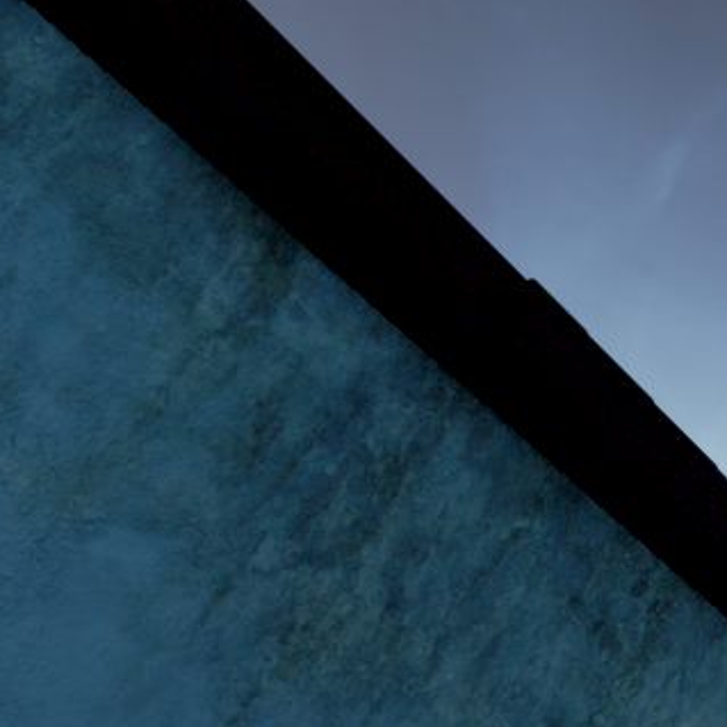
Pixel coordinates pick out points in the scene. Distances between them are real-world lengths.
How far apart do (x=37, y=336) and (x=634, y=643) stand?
1.47 m

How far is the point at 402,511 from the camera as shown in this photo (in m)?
1.56

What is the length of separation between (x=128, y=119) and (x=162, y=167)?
0.10 metres

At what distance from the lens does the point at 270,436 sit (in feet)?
4.91

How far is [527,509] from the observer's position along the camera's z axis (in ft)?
5.43

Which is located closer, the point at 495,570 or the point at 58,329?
the point at 58,329

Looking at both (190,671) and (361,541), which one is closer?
(190,671)

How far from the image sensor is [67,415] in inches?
54.9

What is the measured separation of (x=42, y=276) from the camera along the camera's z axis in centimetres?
142

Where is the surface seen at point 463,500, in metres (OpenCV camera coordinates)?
(0.23, 0.31, 1.61)

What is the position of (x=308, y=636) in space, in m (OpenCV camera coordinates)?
(-0.11, 0.56, 1.45)

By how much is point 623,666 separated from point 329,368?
3.40 feet

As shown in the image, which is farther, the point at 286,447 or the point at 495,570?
the point at 495,570

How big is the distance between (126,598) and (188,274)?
2.01 feet

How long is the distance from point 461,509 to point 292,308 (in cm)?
56

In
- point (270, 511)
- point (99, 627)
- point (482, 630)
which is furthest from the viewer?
point (482, 630)

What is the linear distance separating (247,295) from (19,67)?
52 centimetres

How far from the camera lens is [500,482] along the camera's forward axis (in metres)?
1.64

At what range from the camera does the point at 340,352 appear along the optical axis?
1.57m

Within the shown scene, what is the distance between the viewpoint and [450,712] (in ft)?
4.98

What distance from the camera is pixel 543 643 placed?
5.29 feet

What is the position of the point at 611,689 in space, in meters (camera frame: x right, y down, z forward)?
(0.61, 0.81, 1.65)

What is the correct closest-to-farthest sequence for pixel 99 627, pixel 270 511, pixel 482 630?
pixel 99 627 → pixel 270 511 → pixel 482 630
